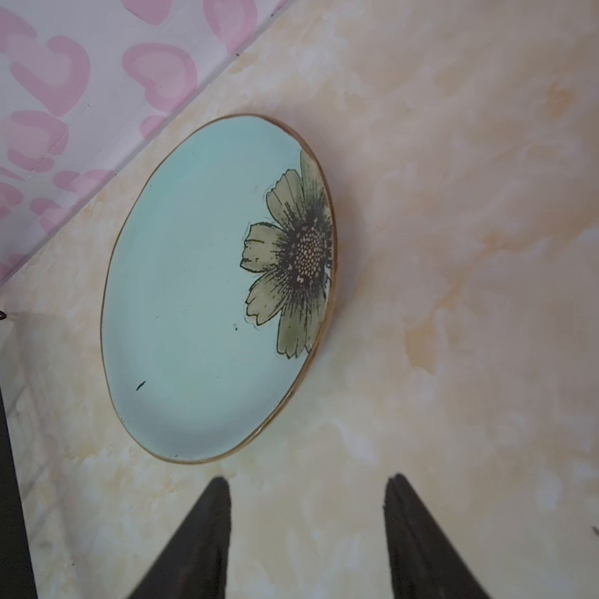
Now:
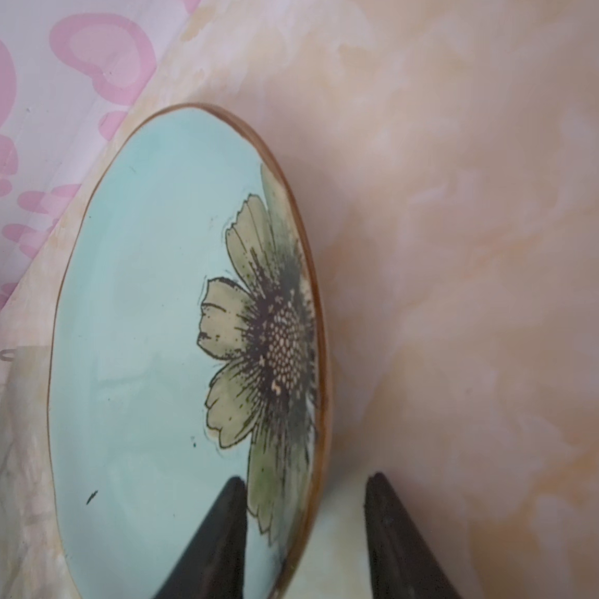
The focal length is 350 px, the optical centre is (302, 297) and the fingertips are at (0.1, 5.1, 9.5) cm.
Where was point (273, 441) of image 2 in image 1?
[297, 309]
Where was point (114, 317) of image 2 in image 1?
[166, 258]
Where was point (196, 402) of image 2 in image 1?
[237, 303]
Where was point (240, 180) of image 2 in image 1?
[281, 161]
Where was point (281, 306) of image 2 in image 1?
[306, 231]
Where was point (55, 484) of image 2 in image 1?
[109, 382]
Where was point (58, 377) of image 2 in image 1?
[111, 306]
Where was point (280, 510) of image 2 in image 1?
[304, 339]
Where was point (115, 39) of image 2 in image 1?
[171, 64]
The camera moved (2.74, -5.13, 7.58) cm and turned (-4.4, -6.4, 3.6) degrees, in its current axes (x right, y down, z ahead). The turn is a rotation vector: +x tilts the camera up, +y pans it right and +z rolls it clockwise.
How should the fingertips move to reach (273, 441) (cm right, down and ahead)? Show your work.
Match in image 1: (297, 309)
Lens distortion: small
Corrected for the turn = (297, 309) rotated by (4.4, 6.4, -3.6) degrees = (336, 281)
Parallax in y = 281 - 441 = -160 px
Pixels from centre = 281 - 297 = -16 px
Depth = (focal length · move down - pixels from centre · move ahead) / parallax = (350 · (-5.13) - (-16) · 7.58) / (-160) = (-1795.5 - (-121.28)) / (-160) = -1674.22 / (-160) = 10.5 cm
Right of the camera ≈ -0.9 cm
Down from the camera ≈ 4.0 cm
Offset = (right, down, depth) - fingertips = (-0.9, 4.0, 10.5) - (0.1, 5.1, 9.5) = (-1.0, -1.1, 1.0) cm
Is that point where the fingertips would close? maybe
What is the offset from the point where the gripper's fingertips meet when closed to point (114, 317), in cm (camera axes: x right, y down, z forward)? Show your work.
Match in image 1: (166, 258)
Lens distortion: small
Corrected for the turn = (166, 258) rotated by (4.4, 6.4, -3.6) degrees = (205, 240)
Parallax in x = 205 - 114 = 91 px
Pixels from centre = 205 - 302 = -97 px
Depth = (focal length · move right - pixels from centre · move ahead) / parallax = (350 · 2.74 - (-97) · 7.58) / 91 = (959 - (-735.26)) / 91 = 1694.26 / 91 = 18.6 cm
Right of the camera = (x - centre x) · depth / focal length = (114 - 302) · 18.6 / 350 = -10.0 cm
Down from the camera = (y - centre y) · depth / focal length = (317 - 297) · 18.6 / 350 = 1.1 cm
Offset = (right, down, depth) - fingertips = (-10.0, 1.1, 18.6) - (0.1, 5.1, 9.5) = (-10.1, -4.0, 9.1) cm
Is that point where the fingertips would close? no
